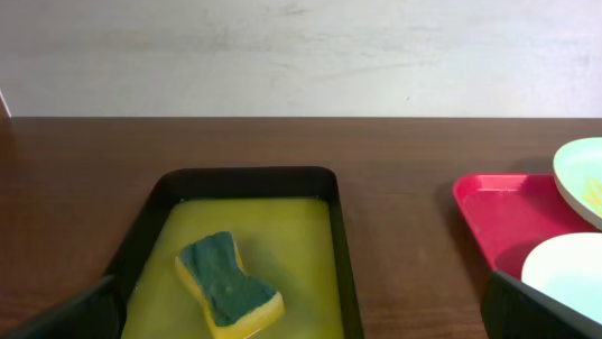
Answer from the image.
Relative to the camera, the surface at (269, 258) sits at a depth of 0.338 m.
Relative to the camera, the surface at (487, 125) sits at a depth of 0.586 m.
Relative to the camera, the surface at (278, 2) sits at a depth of 0.536 m.
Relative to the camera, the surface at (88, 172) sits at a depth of 0.483 m.
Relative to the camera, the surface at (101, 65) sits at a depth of 0.595 m.
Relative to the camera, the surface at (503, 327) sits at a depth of 0.083 m.
